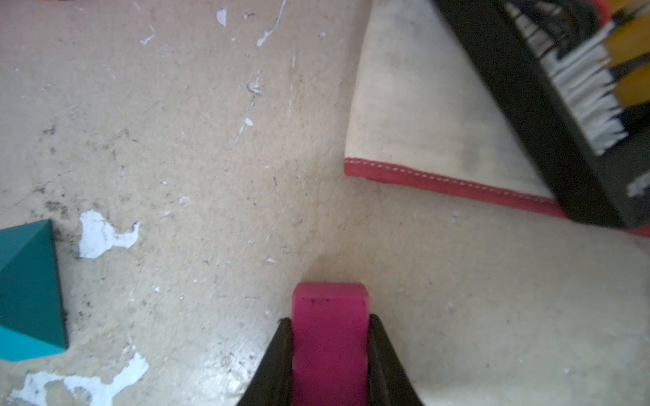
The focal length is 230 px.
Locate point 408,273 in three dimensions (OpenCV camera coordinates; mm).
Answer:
(36, 29, 98)

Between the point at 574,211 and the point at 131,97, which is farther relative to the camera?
the point at 131,97

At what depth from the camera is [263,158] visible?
103mm

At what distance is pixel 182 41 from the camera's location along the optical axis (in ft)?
0.351

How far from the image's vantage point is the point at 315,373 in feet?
0.271

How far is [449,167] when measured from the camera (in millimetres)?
88

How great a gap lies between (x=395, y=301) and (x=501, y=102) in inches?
3.29

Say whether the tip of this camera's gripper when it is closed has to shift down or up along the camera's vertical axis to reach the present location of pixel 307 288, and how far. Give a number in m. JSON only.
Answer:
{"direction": "up", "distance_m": 0.018}

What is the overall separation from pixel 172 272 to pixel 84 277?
42 millimetres

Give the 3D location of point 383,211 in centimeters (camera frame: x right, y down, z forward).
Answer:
(2.6, 0.4, 10.0)

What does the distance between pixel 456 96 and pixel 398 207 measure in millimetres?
46

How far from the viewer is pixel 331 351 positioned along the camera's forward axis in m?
0.083

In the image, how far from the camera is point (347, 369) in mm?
82

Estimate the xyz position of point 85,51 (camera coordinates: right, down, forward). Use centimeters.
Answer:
(-11.4, -6.7, 10.9)

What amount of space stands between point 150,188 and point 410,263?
0.122 metres

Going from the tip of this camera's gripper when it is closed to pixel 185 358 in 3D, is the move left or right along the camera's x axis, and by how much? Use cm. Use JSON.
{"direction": "left", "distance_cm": 6.1}

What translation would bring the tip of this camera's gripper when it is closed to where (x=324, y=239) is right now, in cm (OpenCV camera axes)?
(0.1, -3.5, 0.7)

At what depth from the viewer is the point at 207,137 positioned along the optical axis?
0.105 m

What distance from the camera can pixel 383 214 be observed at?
3.93 inches

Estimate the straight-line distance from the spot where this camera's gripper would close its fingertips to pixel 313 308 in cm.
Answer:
1.6

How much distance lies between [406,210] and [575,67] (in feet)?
0.216

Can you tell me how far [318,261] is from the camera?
0.331ft

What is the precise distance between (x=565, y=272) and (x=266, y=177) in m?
0.132

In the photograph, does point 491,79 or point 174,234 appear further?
point 174,234
